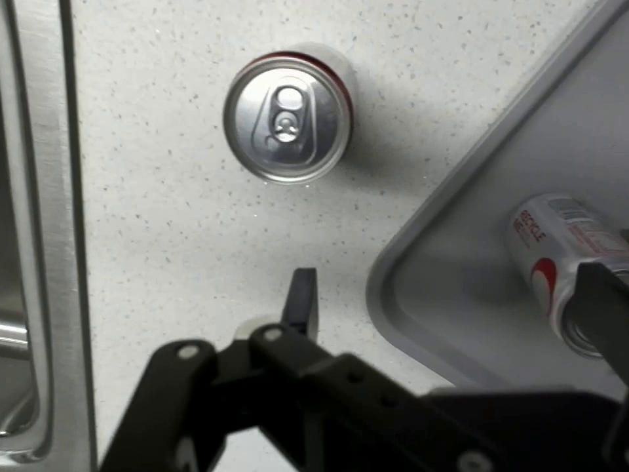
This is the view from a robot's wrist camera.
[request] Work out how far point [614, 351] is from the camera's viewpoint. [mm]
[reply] ~130 mm
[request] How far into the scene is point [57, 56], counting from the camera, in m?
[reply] ~0.303 m
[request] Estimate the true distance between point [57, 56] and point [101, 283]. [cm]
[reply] ~16.0 cm
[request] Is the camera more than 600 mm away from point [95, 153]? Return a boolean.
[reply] False
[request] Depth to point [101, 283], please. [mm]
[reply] ~371 mm
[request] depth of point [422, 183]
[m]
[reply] ~0.315 m
